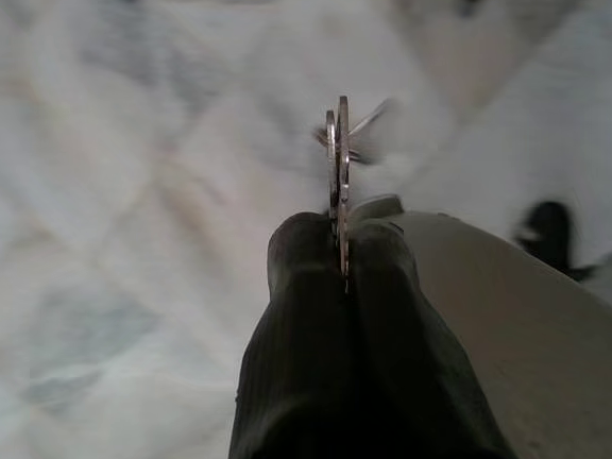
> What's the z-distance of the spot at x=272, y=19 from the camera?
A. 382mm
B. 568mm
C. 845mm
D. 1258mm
B
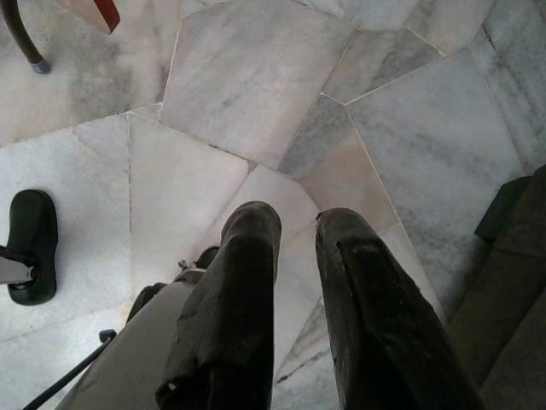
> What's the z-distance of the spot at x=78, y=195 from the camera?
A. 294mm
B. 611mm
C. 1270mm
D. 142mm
B
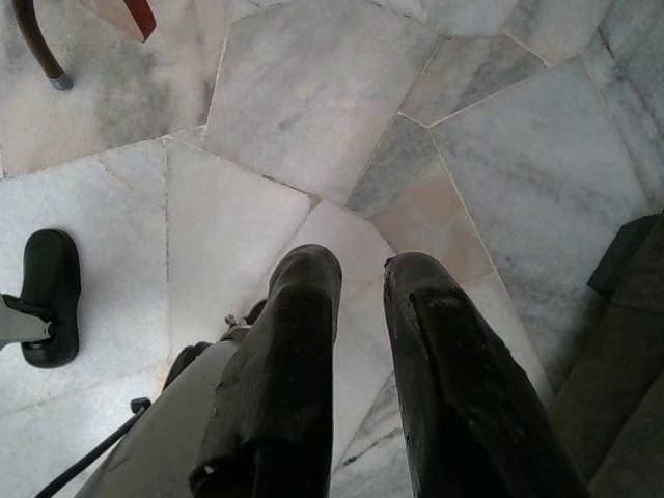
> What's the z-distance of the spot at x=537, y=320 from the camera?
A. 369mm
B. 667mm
B
